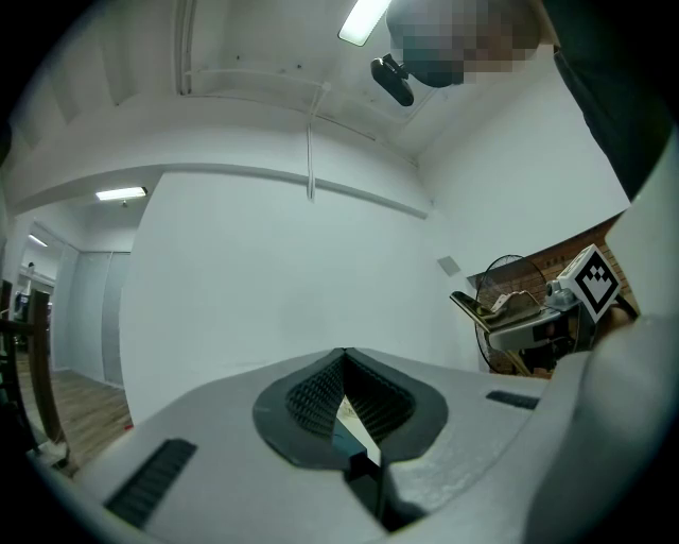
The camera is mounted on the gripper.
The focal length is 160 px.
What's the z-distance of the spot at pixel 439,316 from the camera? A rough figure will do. 4 feet
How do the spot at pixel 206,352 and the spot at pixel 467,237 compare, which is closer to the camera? The spot at pixel 206,352
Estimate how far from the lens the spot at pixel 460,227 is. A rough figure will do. 4 feet
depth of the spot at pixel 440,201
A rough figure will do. 5 feet
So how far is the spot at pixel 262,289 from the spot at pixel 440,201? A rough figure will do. 6 feet
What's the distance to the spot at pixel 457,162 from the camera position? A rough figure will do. 4 feet
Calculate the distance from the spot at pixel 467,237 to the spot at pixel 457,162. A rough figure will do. 3 feet
